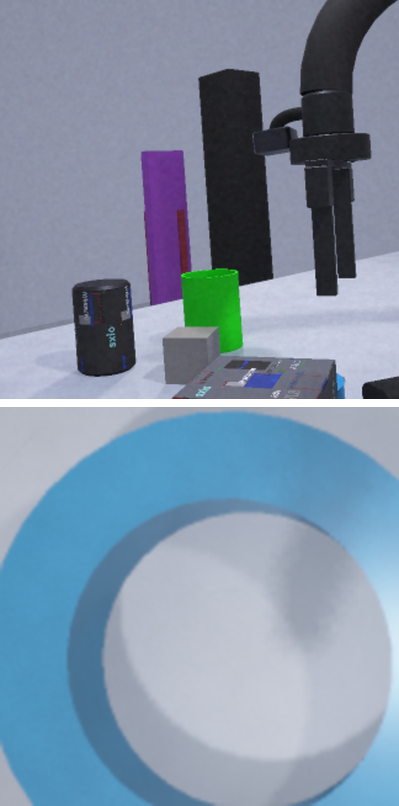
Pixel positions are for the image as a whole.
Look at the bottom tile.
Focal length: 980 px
How far does the point at (x=94, y=424) lie from the point of view of this shot? 0.267 metres
distance from the point at (x=376, y=719) to the point at (x=44, y=601)? 0.084 metres
Camera distance of the point at (x=376, y=719)? 0.246 metres
Compute the depth of the point at (x=44, y=601) in camera coordinates. 0.243 metres
